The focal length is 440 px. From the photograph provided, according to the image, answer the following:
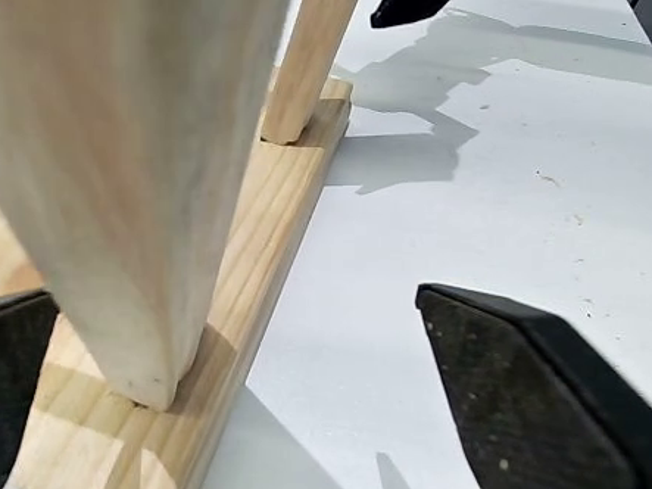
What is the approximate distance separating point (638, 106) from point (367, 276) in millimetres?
252

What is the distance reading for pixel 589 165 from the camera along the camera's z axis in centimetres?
29.0

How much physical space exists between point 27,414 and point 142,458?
0.175 ft

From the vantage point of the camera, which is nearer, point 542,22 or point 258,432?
point 258,432

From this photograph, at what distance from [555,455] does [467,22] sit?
42.2 centimetres

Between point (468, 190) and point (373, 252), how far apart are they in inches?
2.99

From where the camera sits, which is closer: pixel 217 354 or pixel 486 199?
pixel 217 354

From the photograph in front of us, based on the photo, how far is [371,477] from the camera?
149 mm

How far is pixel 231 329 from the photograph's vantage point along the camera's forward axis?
161mm

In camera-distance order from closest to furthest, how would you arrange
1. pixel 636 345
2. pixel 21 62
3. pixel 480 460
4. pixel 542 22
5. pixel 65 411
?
pixel 21 62
pixel 480 460
pixel 65 411
pixel 636 345
pixel 542 22

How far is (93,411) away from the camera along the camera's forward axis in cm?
13.3

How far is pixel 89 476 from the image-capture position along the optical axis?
12.0 centimetres

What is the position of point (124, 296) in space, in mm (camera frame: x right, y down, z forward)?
(-32, 8, 68)

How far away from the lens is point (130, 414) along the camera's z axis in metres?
0.133

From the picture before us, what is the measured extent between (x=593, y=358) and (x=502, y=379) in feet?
0.043

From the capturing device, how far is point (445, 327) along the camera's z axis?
9.7cm

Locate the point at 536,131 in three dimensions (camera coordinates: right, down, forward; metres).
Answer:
(0.131, -0.069, 0.310)

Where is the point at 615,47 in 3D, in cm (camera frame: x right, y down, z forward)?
(22.9, -15.5, 40.7)

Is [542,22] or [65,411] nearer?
[65,411]

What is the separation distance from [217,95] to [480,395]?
0.223 feet

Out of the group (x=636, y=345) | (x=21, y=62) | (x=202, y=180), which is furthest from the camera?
(x=636, y=345)

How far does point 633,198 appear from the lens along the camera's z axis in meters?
0.271

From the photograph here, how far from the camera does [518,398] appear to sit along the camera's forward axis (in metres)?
0.074
